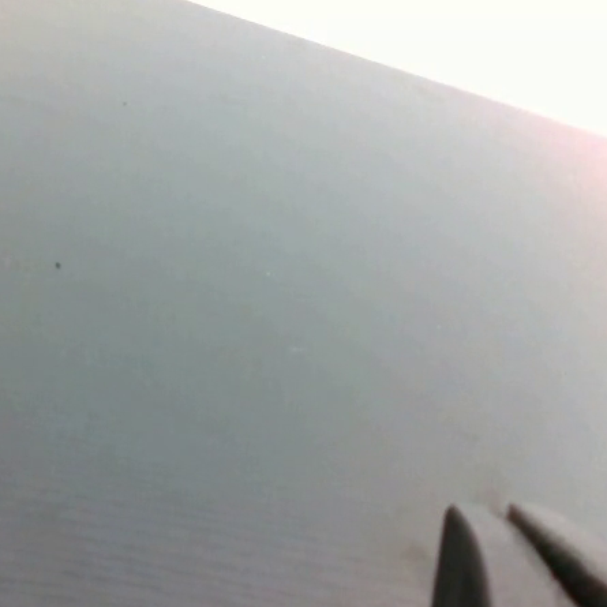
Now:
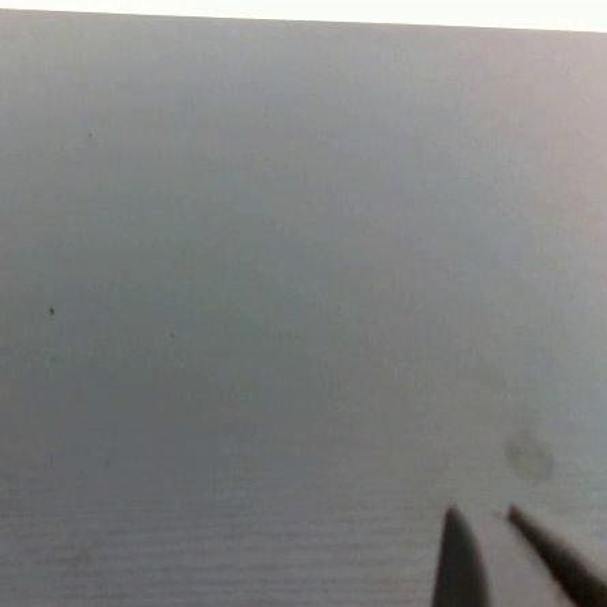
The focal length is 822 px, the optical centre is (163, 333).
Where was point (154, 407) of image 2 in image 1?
[143, 384]
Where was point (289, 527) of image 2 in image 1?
[256, 533]
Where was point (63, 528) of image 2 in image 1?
[33, 482]
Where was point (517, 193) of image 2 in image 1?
[520, 267]
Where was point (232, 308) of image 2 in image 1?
[235, 307]
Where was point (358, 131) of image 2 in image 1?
[381, 169]
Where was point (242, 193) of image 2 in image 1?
[262, 198]
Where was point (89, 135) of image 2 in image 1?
[123, 102]
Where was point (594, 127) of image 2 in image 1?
[599, 224]
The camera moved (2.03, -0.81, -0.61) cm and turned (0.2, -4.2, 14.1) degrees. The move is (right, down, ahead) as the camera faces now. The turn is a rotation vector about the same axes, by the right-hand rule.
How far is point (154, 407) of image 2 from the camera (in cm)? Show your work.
In image 1: (143, 384)
Lens distortion: small
Corrected for the turn = (143, 384) rotated by (-0.2, 4.2, -14.1) degrees = (216, 383)
Parallax in x = 216 - 154 = 62 px
Pixels from centre = 216 - 163 = 53 px
Depth = (focal length × move right - pixels from centre × move ahead) / parallax = (822 × 2.03 - 53 × (-0.61)) / 62 = (1668.66 - (-32.33)) / 62 = 1700.99 / 62 = 27.4 cm
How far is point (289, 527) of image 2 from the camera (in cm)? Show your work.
In image 1: (256, 533)
Lens distortion: small
Corrected for the turn = (256, 533) rotated by (-0.2, 4.2, -14.1) degrees = (364, 502)
Parallax in x = 364 - 289 = 75 px
Pixels from centre = 364 - 163 = 201 px
Depth = (focal length × move right - pixels from centre × move ahead) / parallax = (822 × 2.03 - 201 × (-0.61)) / 75 = (1668.66 - (-122.61)) / 75 = 1791.27 / 75 = 23.9 cm
